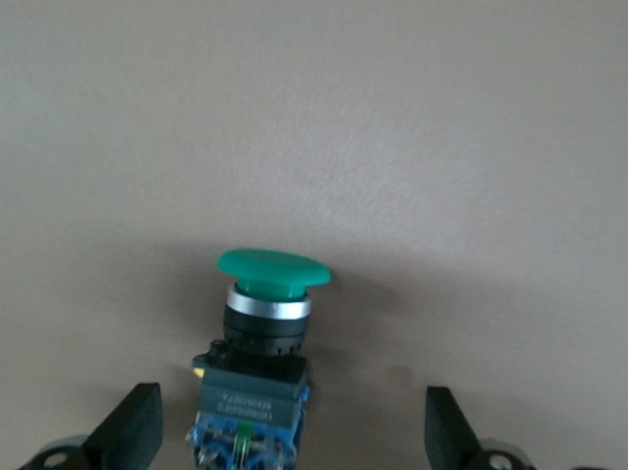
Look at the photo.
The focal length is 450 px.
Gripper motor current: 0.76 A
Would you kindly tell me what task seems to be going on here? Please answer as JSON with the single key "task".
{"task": "The gripper seems to be positioned with its open fingers around a push-button switch, possibly to pick it up"}
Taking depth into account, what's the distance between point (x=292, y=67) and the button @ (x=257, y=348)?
4.1 in
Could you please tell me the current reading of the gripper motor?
The gripper motor current is 0.76 A.
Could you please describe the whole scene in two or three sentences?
A push-button switch with a green mushroom-shaped top, a silver ring and a dark and blue body lies on a plain, light greyish-beige surface. Two black gripper fingers come into view at the bottom, one on either side of it. Soft shadows fall around the switch, and the rest of the surface looks empty.
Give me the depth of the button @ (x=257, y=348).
5.9 in
